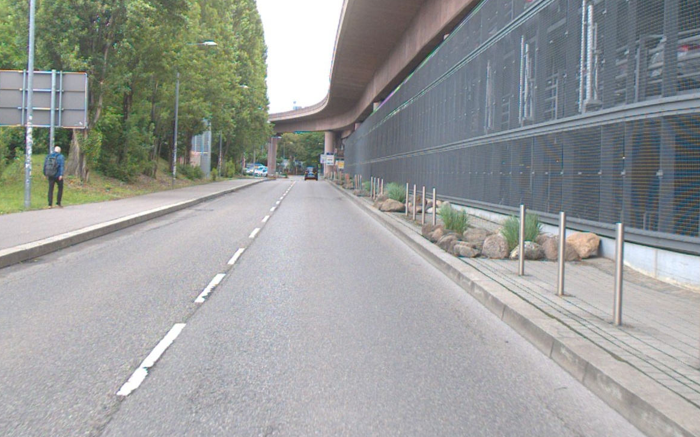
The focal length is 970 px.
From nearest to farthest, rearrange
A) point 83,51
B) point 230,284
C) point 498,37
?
1. point 230,284
2. point 498,37
3. point 83,51

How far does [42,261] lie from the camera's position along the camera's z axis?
16.1 metres

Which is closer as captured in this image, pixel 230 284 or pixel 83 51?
pixel 230 284

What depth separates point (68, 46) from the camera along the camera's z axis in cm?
3902

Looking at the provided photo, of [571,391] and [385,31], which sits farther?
[385,31]

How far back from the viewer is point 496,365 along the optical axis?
25.8 feet

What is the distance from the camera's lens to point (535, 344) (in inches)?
343

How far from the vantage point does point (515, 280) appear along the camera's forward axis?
40.4 feet

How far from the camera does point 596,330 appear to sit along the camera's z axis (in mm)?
8524

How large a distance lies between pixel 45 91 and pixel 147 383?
2801 cm

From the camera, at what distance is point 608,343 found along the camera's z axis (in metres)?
7.91

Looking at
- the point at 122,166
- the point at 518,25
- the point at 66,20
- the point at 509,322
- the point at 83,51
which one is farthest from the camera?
the point at 122,166

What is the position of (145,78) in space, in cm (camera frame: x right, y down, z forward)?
(-1062, -692, 5002)

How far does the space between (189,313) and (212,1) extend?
6341 centimetres

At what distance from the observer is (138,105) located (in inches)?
2432

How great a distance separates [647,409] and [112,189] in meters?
39.5

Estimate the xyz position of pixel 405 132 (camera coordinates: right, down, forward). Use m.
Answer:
(3.01, -4.44, 52.30)

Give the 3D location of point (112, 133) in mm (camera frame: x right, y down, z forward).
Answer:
(-12441, -4242, 50708)

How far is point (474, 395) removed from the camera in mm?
6834

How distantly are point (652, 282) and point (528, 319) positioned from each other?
4.79 meters

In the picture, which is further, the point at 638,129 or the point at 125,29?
the point at 125,29

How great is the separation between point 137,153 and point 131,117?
94.9 inches

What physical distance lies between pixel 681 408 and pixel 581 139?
40.5ft
